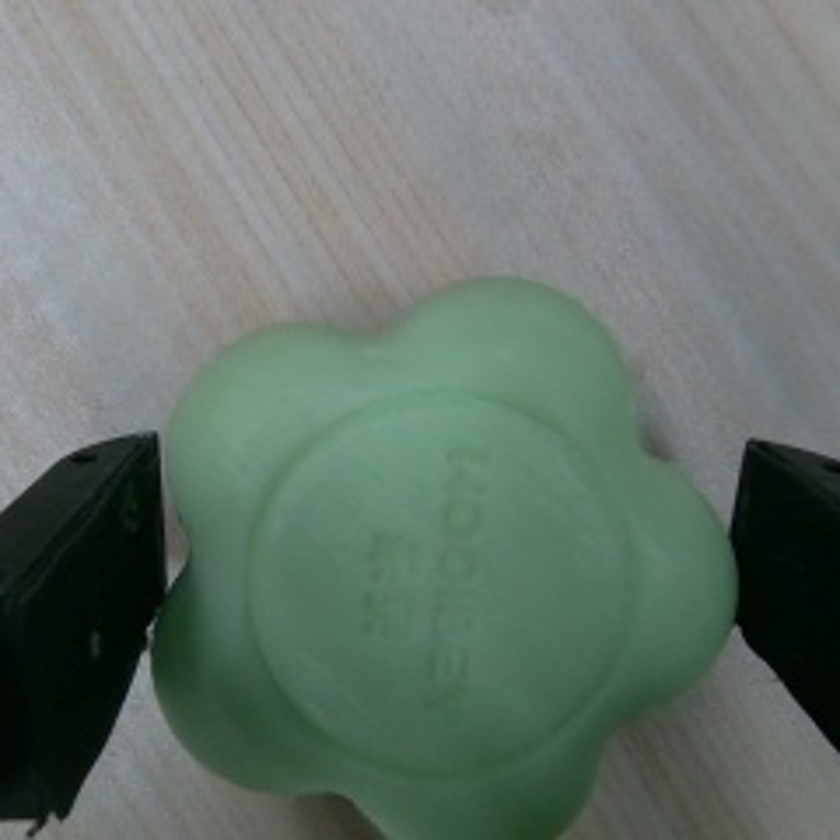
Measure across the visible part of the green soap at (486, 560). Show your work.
Real size ≈ 5.7 cm
Opposite edges: (187, 560), (733, 560)
Apparent size = 733 - 187 = 546 px
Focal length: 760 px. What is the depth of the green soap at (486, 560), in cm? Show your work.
Depth = focal length * real size / apparent size = 760 * 5.7 / 546 = 7.9 cm
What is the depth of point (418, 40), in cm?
10.9
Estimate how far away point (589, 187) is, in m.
0.110
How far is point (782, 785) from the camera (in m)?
0.116
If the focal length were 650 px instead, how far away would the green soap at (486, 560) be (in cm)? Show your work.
Depth = focal length * real size / apparent size = 650 * 5.7 / 546 = 6.8 cm
